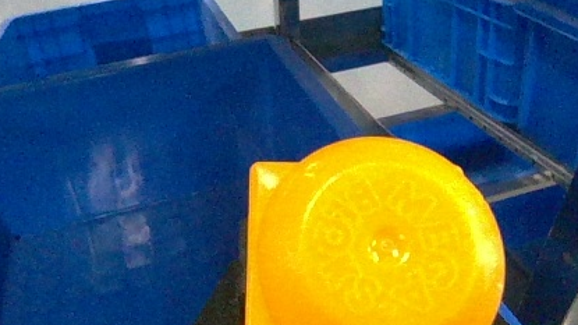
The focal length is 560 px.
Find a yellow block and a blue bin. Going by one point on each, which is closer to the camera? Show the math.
Yellow block: at (376, 257), depth ≈ 6.5 cm
Blue bin: at (29, 262), depth ≈ 58.7 cm
Compare the depths: 6.5 < 58.7
Closer: yellow block
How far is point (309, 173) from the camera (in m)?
0.071
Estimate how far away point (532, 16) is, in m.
0.612
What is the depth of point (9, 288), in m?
0.562
